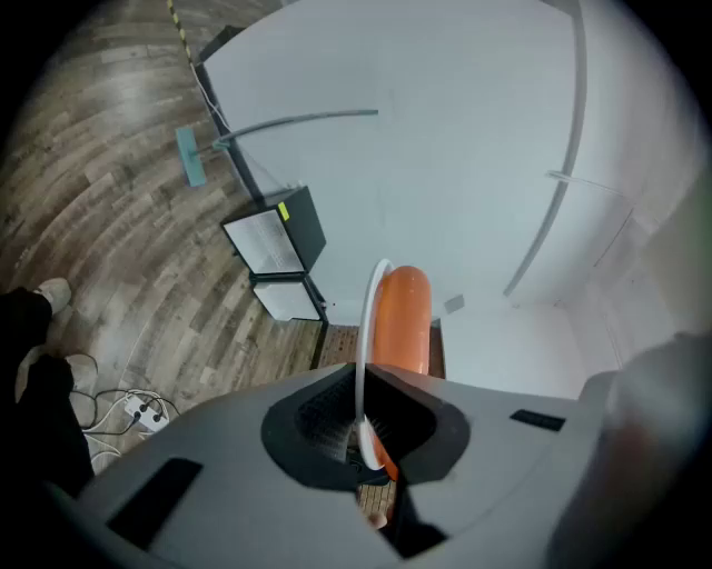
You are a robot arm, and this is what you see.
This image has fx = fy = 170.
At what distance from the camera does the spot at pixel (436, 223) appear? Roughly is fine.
1.0 metres
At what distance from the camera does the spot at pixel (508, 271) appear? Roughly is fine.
1.2 metres
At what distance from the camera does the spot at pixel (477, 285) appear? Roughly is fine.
1.4 metres
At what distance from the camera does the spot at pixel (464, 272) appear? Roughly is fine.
1.3 metres
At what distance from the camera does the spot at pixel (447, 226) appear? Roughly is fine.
1.0 metres
